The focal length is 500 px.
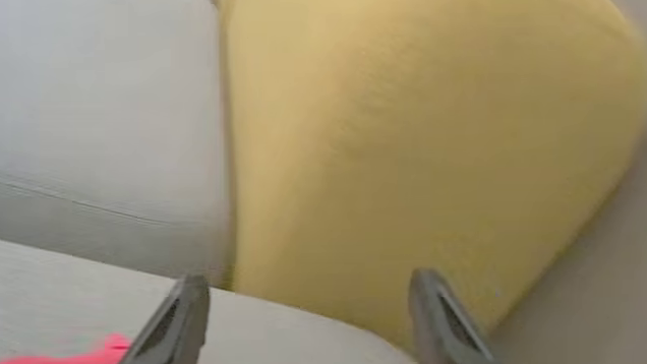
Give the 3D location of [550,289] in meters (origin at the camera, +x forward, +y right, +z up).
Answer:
(0.538, 0.245, -0.116)

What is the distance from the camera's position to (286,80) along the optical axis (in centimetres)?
58.4

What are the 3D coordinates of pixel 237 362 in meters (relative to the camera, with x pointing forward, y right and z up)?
(0.322, -0.057, -0.121)

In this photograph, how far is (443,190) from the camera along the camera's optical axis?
450mm

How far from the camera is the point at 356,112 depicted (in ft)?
1.410

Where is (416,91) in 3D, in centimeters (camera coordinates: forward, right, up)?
(41.3, 7.3, 7.1)

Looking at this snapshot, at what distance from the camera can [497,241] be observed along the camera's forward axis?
49.0 centimetres

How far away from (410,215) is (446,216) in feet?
0.109

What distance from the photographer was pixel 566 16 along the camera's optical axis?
413 millimetres

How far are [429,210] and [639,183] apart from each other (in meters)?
0.208

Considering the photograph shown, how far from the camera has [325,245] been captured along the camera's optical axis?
47.4cm

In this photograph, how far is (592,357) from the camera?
18.86 inches

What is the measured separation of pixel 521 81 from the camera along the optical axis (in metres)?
0.413

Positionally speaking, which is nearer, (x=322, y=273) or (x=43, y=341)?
(x=43, y=341)

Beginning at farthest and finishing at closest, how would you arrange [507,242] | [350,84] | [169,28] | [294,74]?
[169,28] > [294,74] > [507,242] > [350,84]

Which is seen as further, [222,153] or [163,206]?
[222,153]

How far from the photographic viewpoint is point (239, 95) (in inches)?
32.43

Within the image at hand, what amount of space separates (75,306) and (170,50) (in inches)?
24.51

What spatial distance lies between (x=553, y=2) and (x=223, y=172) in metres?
0.389

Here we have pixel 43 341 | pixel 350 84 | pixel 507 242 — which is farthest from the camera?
pixel 507 242

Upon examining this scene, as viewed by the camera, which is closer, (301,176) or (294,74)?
(301,176)

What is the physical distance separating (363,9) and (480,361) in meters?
0.410

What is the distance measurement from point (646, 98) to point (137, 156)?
0.484 meters
